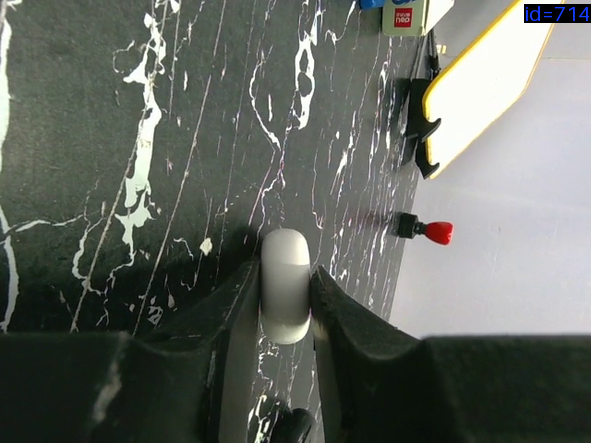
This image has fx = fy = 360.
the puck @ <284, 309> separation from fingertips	18 millimetres
